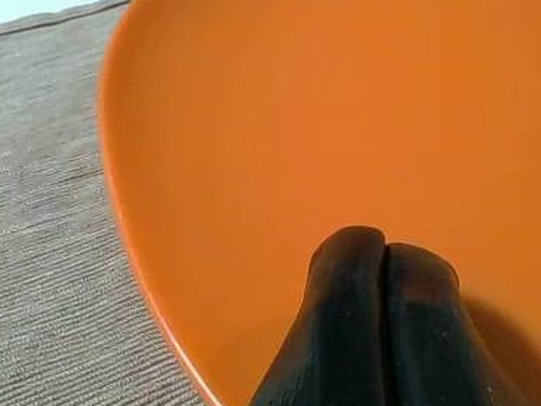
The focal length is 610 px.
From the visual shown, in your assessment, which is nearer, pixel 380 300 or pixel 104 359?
pixel 380 300

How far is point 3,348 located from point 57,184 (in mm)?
45

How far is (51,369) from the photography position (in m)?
0.108

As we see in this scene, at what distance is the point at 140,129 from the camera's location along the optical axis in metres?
0.152

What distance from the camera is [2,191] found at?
147mm

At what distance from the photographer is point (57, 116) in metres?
0.169

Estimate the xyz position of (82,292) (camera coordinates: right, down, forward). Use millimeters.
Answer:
(-37, 18, 118)

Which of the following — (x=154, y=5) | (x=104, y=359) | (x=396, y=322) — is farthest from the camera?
(x=154, y=5)

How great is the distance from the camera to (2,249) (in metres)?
0.132

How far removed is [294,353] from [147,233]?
67 millimetres

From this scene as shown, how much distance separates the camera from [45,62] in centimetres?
19.8

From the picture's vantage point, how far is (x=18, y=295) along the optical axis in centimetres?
12.2

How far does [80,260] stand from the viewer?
0.124m

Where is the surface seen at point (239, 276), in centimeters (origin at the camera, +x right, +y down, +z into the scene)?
(-0.6, 1.4, 11.5)

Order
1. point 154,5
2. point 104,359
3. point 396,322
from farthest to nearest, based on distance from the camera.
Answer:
point 154,5, point 104,359, point 396,322

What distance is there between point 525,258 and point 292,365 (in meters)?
0.059

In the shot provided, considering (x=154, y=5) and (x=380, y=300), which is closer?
(x=380, y=300)

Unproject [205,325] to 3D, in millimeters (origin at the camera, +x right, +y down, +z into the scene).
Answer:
(-12, 23, 112)

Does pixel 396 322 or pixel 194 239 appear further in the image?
pixel 194 239

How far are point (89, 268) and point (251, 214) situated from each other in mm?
34

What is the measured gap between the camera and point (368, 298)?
0.241 ft

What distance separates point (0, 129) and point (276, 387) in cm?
13.2
